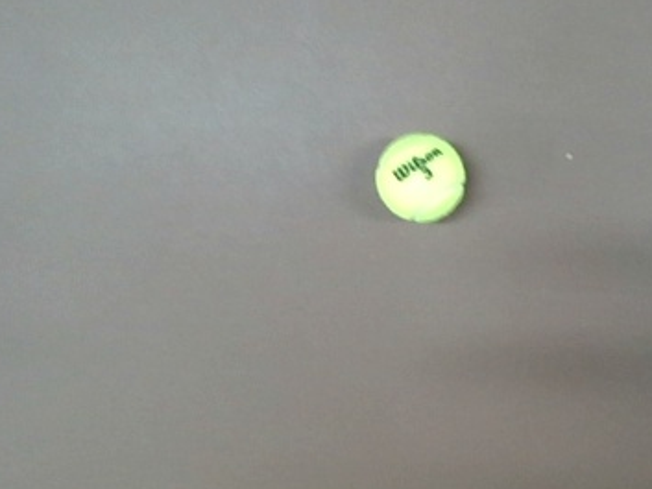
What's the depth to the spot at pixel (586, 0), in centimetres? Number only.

56.2

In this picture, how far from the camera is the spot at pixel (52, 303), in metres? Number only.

0.666

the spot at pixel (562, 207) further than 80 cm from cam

No.

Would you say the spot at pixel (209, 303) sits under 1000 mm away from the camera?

Yes.

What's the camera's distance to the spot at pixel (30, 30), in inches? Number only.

25.4

